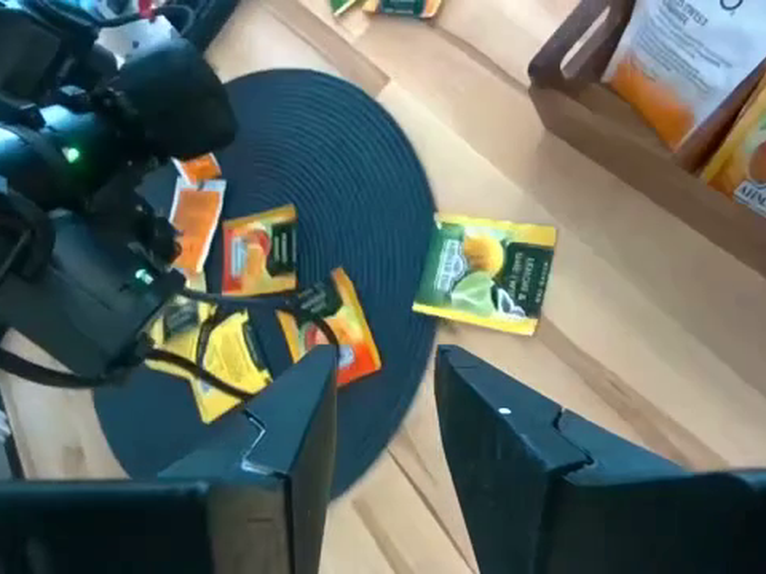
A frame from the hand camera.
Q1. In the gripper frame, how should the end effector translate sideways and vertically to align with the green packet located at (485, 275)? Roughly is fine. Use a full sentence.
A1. The alignment correction needed for the green packet located at (485, 275) in the gripper's frame is 3 inches to the right and 2 inches down.

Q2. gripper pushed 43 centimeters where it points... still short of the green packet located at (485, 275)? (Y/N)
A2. N.

